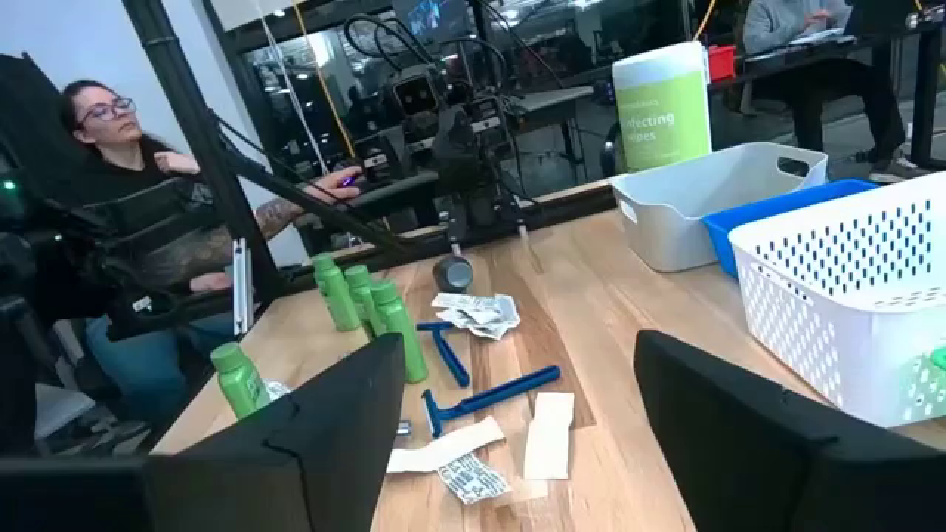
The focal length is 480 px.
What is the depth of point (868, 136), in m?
2.854
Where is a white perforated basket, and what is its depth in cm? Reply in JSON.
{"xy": [838, 259], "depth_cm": 37.4}
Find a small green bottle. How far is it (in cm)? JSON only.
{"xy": [330, 278], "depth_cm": 56.4}
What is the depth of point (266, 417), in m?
0.066
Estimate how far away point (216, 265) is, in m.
0.824
